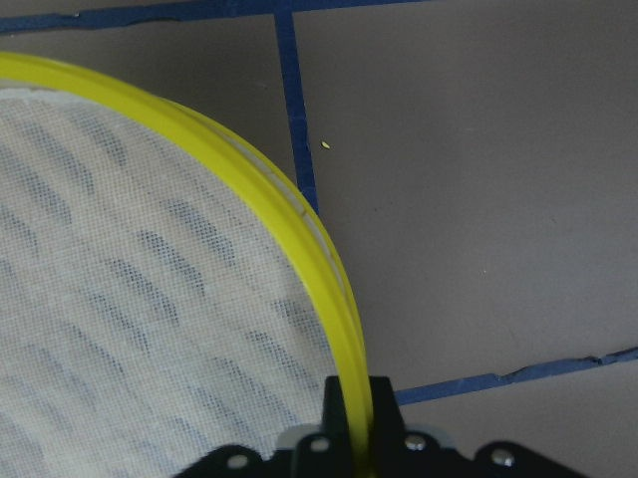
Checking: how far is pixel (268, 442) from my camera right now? About 0.176 meters from the camera.
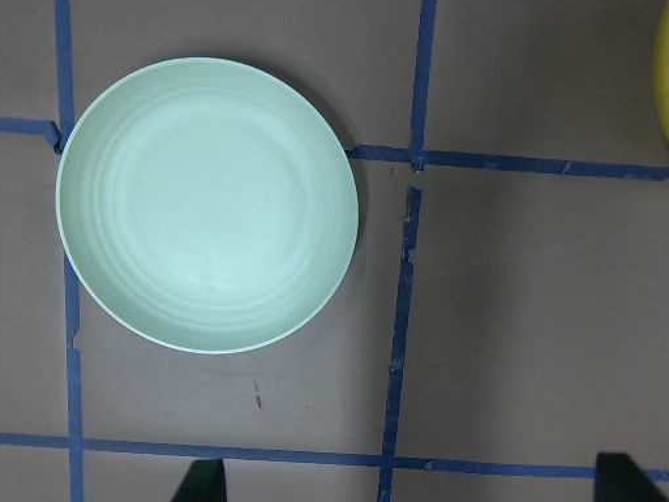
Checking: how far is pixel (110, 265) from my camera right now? About 0.431 meters from the camera.
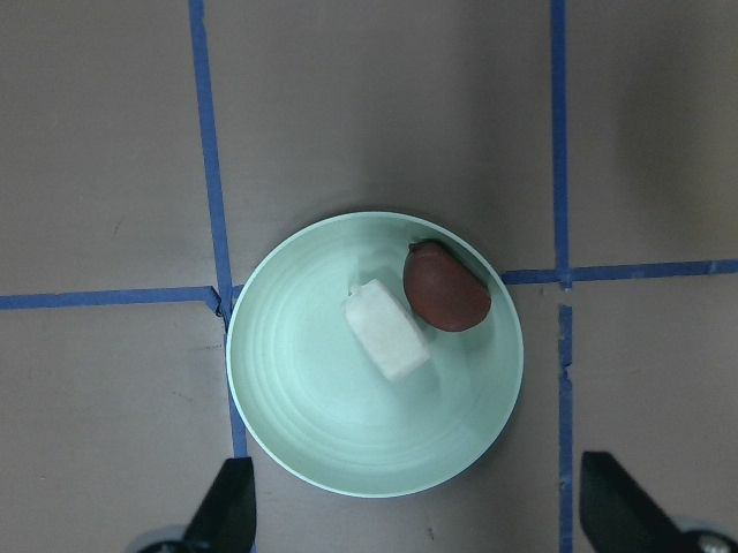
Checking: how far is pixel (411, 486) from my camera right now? About 0.379 meters from the camera.
